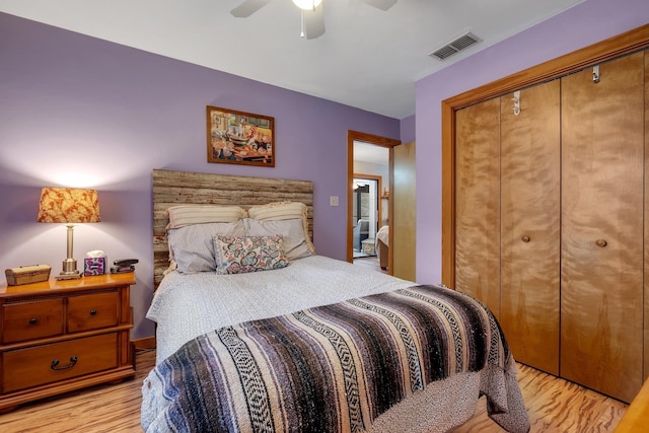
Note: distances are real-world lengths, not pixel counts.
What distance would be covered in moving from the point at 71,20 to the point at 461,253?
3.49 m

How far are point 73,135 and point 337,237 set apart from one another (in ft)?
8.33

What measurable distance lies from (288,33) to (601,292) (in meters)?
2.71

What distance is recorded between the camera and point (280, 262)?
213cm

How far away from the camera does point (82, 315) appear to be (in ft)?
5.76

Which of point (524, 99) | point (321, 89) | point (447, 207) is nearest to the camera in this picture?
point (524, 99)

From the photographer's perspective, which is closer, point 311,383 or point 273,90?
point 311,383

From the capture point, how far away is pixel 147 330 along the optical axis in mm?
2379

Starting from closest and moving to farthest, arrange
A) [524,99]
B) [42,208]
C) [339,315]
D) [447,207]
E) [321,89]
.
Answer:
[339,315] < [42,208] < [524,99] < [447,207] < [321,89]

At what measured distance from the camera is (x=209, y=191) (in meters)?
2.57

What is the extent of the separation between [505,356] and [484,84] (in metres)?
2.04

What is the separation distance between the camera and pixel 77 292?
174 cm

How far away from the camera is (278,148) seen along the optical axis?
299 cm

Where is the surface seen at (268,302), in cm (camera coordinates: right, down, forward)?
(-26, 40, 132)

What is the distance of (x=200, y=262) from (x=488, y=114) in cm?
253

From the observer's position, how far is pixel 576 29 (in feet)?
5.99

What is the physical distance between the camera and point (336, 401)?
0.84 meters

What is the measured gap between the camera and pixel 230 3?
5.93 ft

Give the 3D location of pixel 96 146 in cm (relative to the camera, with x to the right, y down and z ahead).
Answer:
(-175, -54, 217)

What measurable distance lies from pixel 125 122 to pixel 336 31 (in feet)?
5.89

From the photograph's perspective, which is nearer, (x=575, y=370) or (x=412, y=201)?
(x=575, y=370)

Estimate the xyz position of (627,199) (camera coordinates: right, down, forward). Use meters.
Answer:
(1.75, -0.10, 1.64)

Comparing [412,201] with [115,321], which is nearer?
[115,321]
